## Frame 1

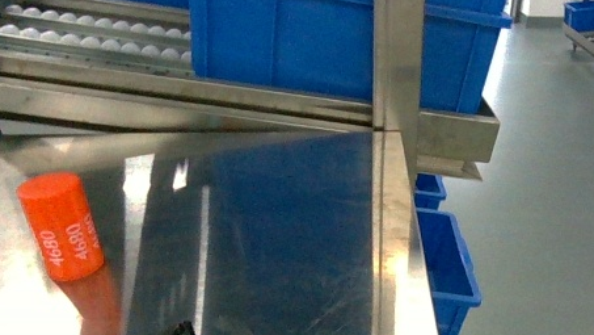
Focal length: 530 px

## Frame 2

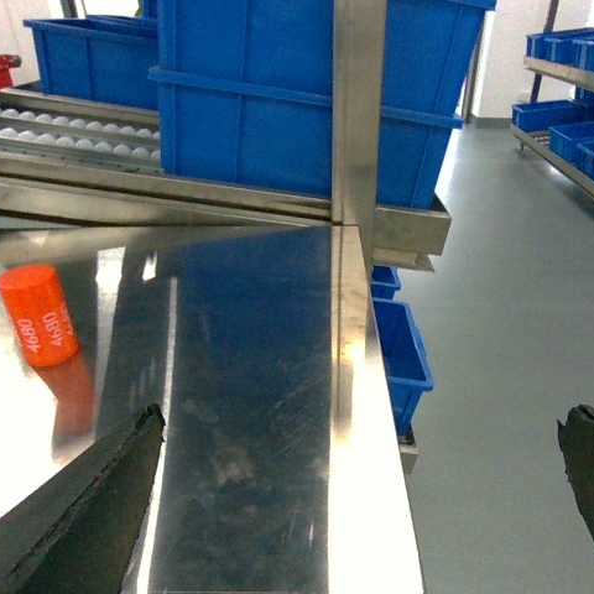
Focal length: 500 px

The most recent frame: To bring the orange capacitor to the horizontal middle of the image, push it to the right.
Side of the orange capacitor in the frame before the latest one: left.
